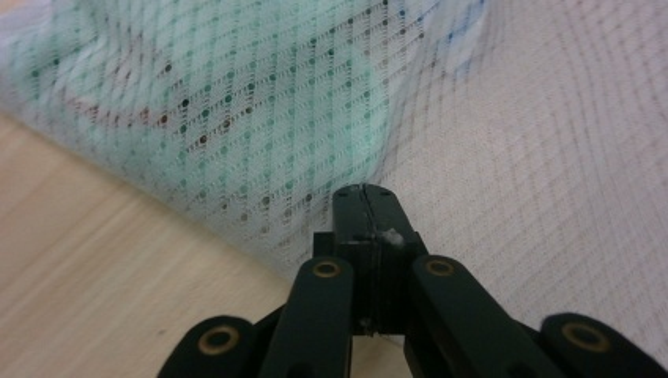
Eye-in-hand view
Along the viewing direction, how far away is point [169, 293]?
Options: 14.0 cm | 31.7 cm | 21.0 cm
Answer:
14.0 cm
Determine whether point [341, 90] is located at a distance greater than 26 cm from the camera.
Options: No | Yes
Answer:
No
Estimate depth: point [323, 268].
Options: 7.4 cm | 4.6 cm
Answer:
7.4 cm
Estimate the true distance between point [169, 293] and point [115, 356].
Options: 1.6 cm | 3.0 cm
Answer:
3.0 cm
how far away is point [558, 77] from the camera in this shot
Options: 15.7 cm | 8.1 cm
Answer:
15.7 cm
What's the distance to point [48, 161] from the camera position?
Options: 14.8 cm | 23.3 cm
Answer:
14.8 cm
